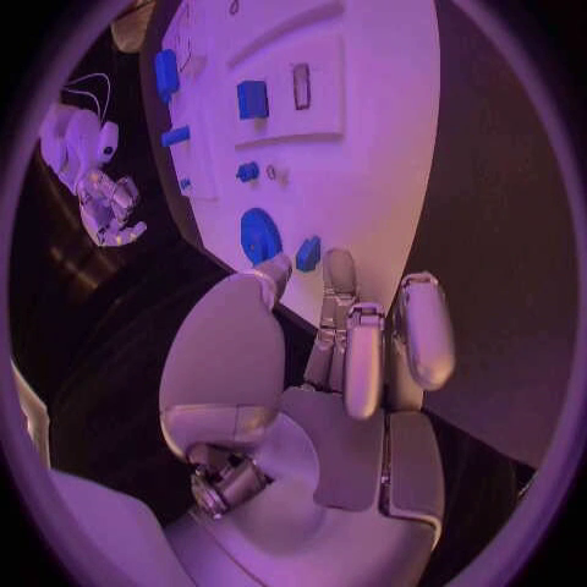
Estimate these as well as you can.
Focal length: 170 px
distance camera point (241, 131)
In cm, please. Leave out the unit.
12

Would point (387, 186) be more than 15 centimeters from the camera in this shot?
No

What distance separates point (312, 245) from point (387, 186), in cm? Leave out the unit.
7

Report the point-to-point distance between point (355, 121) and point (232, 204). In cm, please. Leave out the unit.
16

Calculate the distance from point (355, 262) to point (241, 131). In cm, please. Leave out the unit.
14

